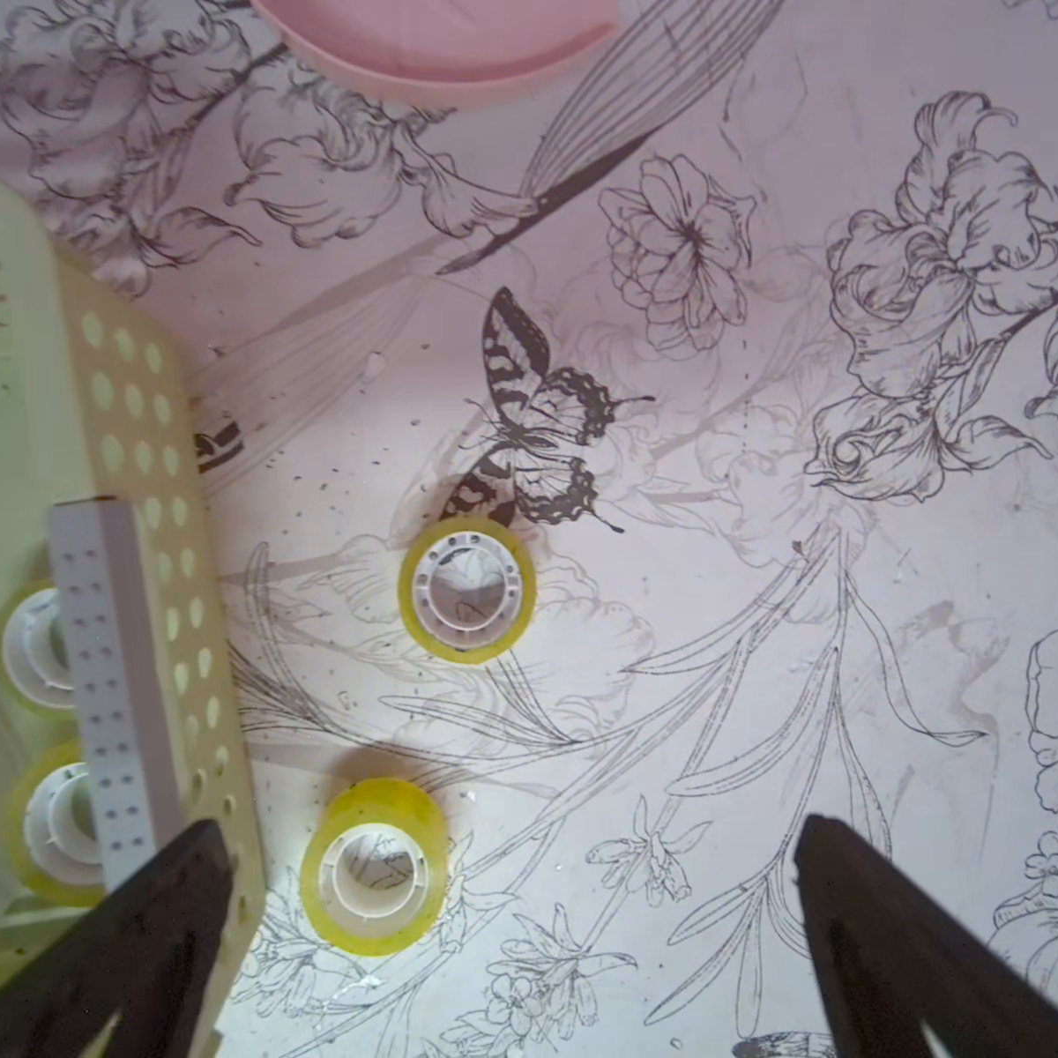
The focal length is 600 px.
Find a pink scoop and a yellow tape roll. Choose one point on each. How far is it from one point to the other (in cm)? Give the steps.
Pink scoop: pixel (429, 53), depth ≈ 20.2 cm
Yellow tape roll: pixel (376, 861), depth ≈ 21.3 cm
Difference across the image ≈ 26.3 cm
Depth difference = 21.3 − 20.2 = 1.1 cm
Straight-line distance = √(difference across the image² + depth difference²) = √(26.3² + 1.1²) = 26.3 cm
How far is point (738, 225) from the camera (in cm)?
21.2
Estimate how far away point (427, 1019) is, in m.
0.216
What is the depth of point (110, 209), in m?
0.200
